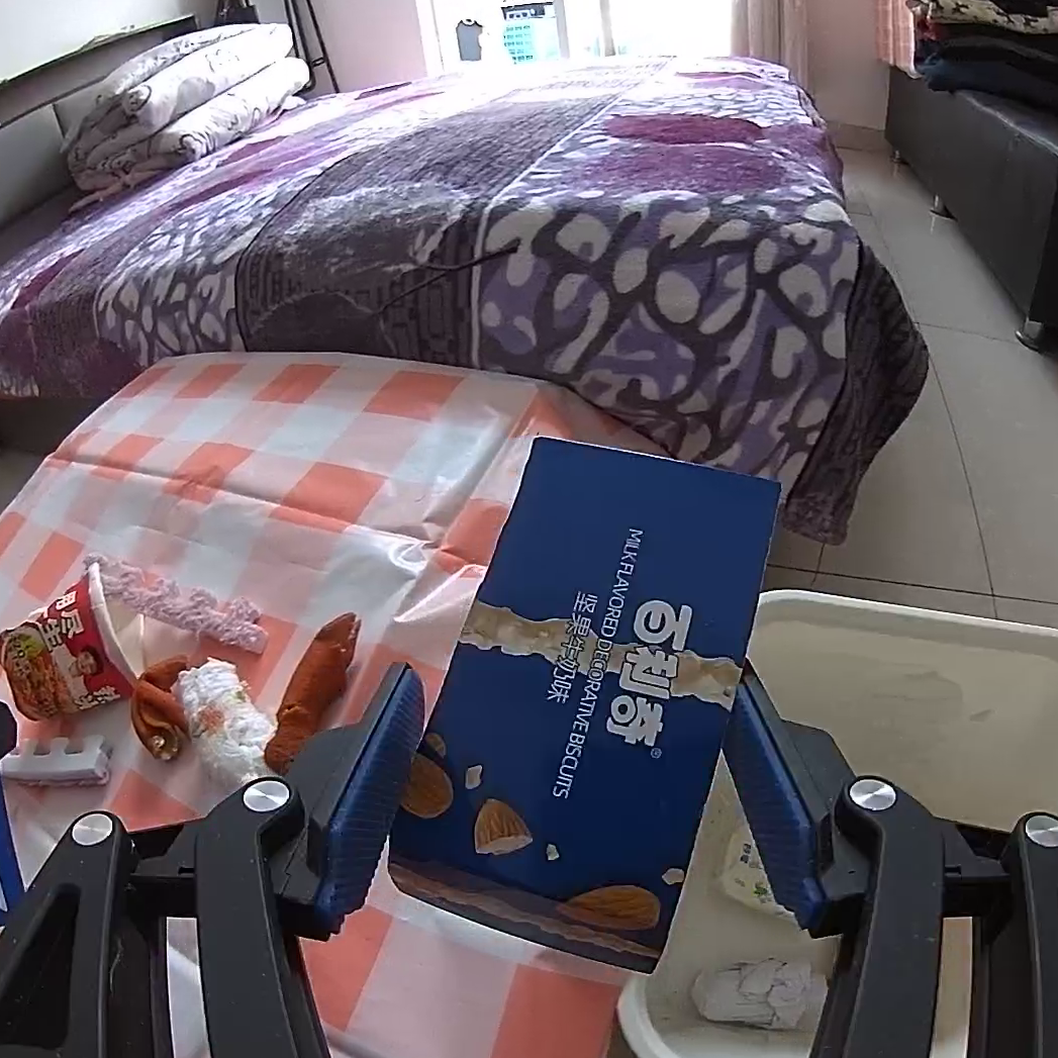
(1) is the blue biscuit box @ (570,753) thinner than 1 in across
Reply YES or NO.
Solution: NO
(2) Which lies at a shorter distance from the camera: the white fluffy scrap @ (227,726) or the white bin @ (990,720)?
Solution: the white fluffy scrap
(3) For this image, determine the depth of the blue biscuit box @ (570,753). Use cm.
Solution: 10.5 cm
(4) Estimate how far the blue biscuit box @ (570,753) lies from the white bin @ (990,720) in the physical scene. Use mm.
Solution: 315 mm
